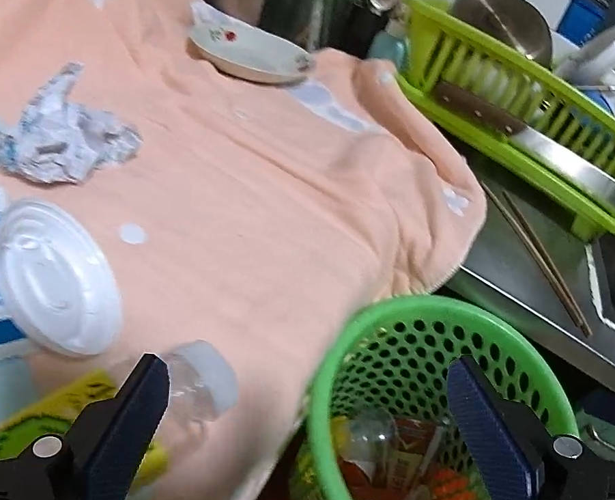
Which is farther away in this picture, point 253,57 or point 275,197? -> Point 253,57.
Say whether point 275,18 is located less than 100 cm from the camera that shot this. -> Yes.
What depth does the camera see point 439,162 at, in centimetres? -> 47.7 cm.
Need depth of point 123,177 from the camera. Use centimetres. -> 31.9 cm.
Taking 20 cm as the threshold, is point 5,135 beyond it from the camera? -> Yes.
How far from the camera would you say point 583,143 is, in centimetres? -> 45.1 cm.
Work out how far point 275,197 is from point 439,162. Use centimetres. -> 23.0 cm.
How far would I have to move to get from point 583,143 to point 253,57 in a straight line, in centimetres? -> 47.8 cm.
